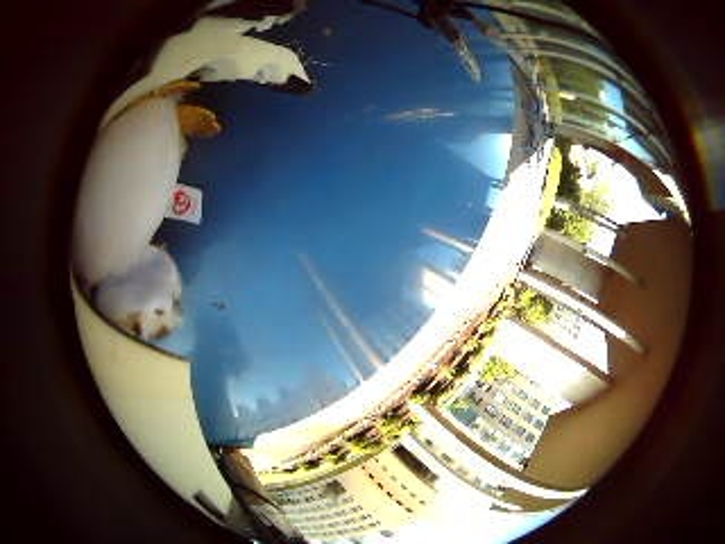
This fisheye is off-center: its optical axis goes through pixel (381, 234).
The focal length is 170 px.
the surface at (411, 119) depth (from camera) - 102 millimeters
distance camera to the surface at (263, 132) - 60 millimeters
measured depth of the surface at (390, 134) - 99 millimeters
the surface at (390, 134) ↔ the surface at (263, 132) distance - 76 millimeters
the surface at (304, 252) / the surface at (488, 166) distance - 252 millimeters
the surface at (411, 119) to the surface at (397, 155) dist - 31 millimeters
more remote of the surface at (397, 155) and the surface at (488, 166) - the surface at (488, 166)
lens-to-surface at (368, 209) distance - 114 millimeters
